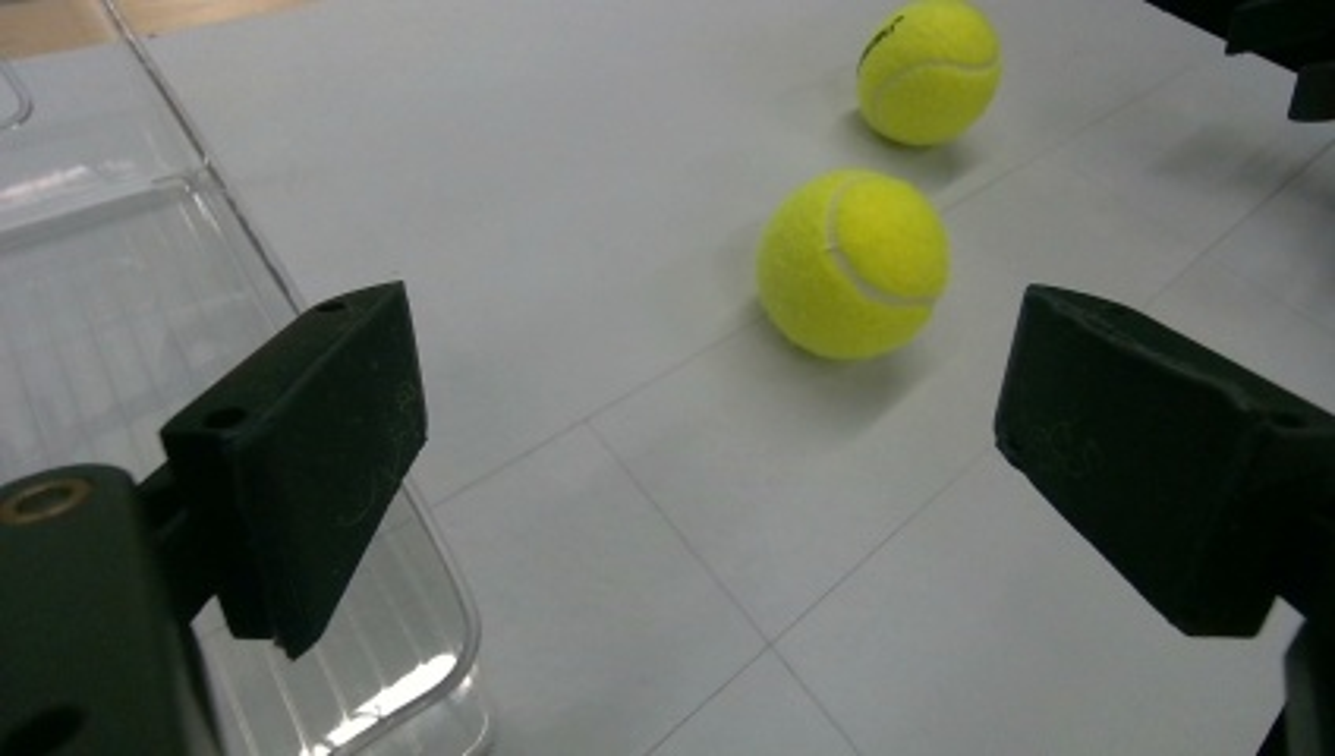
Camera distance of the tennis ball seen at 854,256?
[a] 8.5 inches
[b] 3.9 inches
[a]
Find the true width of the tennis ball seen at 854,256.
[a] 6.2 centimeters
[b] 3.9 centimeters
[a]
